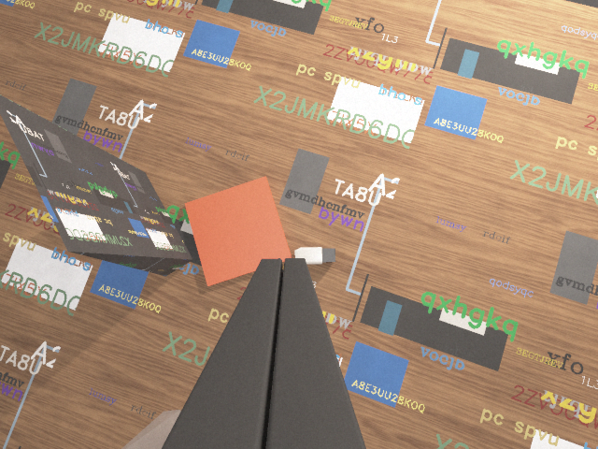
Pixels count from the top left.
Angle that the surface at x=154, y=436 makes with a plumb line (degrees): 10
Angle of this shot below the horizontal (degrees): 82
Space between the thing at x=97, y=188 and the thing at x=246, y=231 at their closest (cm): 1
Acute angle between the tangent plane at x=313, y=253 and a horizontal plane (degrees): 1
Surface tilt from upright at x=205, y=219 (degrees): 90
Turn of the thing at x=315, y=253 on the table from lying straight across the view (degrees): 1
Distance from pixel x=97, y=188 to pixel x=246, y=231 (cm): 16
